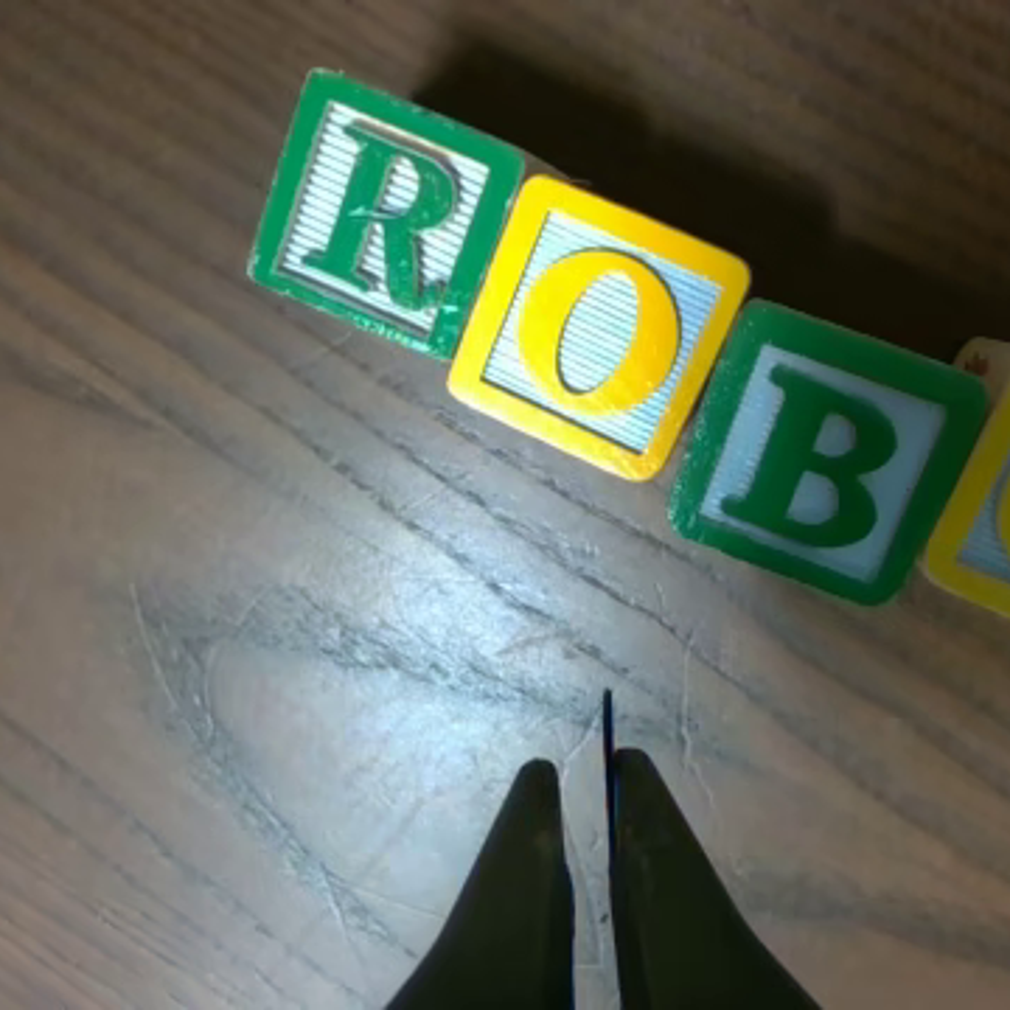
**Can the hand, opened 0.51 inches, get around the green cube at (840, 419)?**
No

**How broad is the yellow cube at (610, 298)?**
Approx. 1.1 inches

**distance camera the yellow cube at (610, 298)**
Approx. 4.3 inches

